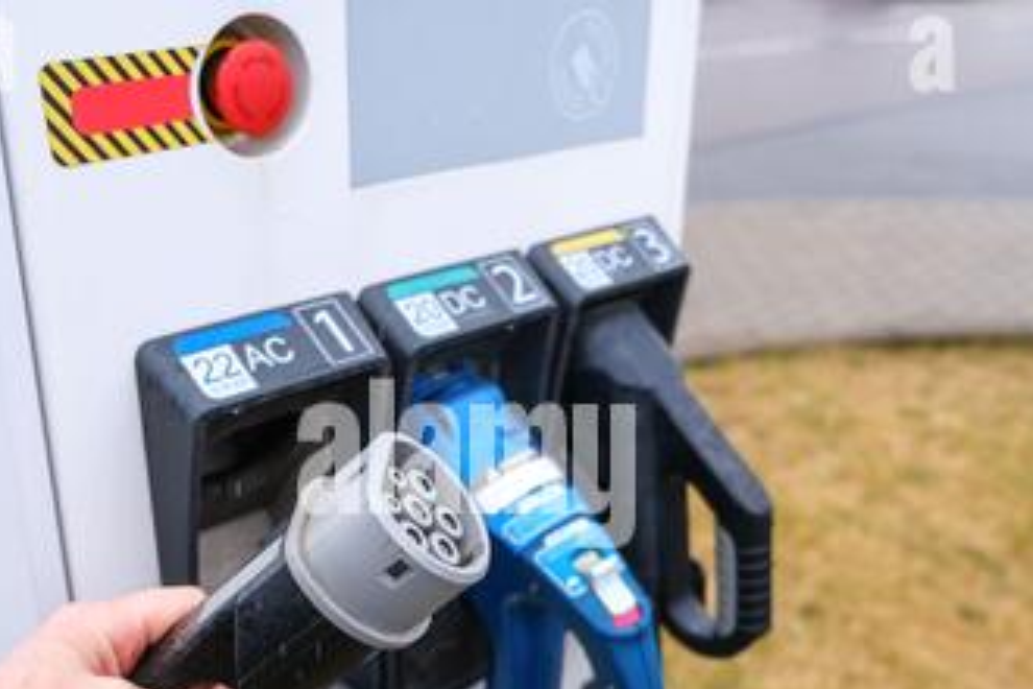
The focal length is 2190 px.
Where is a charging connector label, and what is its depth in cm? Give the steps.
Pixel: (270, 349)
Endpoints: (183, 367), (364, 333)
Span in the image = √((364 − 183)² + (367 − 333)²) = 184 px
Real span ≈ 8.7 cm
Distance = focal length × real span / span in the image = 2190 × 8.7 / 184 = 103.5 cm
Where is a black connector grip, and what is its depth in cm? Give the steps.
Pixel: (668, 477)
Endpoints: (608, 305), (743, 649)
Span in the image = √((743 − 608)² + (649 − 305)²) = 370 px
Real span ≈ 20.4 cm
Distance = focal length × real span / span in the image = 2190 × 20.4 / 370 = 120.7 cm
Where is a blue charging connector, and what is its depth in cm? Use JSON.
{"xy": [552, 609], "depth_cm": 113.9}
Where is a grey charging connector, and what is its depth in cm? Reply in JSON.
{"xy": [314, 609], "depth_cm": 90.4}
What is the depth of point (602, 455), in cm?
123.2
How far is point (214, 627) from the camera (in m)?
0.936
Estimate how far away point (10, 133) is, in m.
0.938
